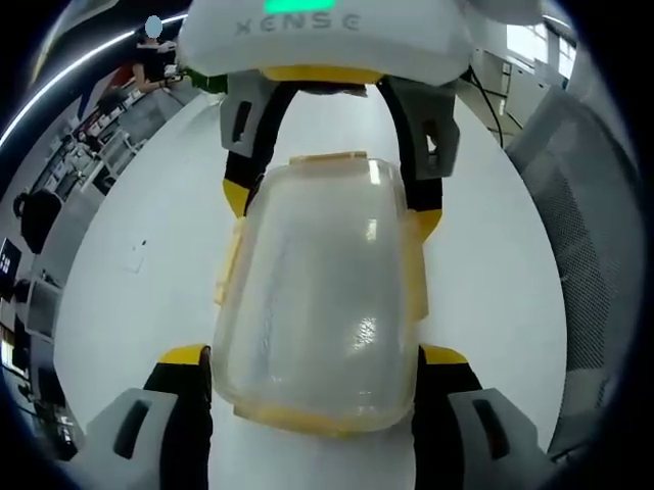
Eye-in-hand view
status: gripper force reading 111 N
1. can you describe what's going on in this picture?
a wide fisheye view shows a clear plastic container with pale yellowish clips held between gripper fingers. there's a pale grey device marked xense at the top, with a mesh-backed chair to the right. on the left, a person and some cluttered desks can be seen in the background.
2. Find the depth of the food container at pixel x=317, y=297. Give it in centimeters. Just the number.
15.6
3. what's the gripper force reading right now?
the gripper force is reading 111 N.
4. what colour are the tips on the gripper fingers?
yellow
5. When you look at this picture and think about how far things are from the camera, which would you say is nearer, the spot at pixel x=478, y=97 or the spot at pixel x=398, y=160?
spot at pixel x=398, y=160
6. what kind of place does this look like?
an office or lab
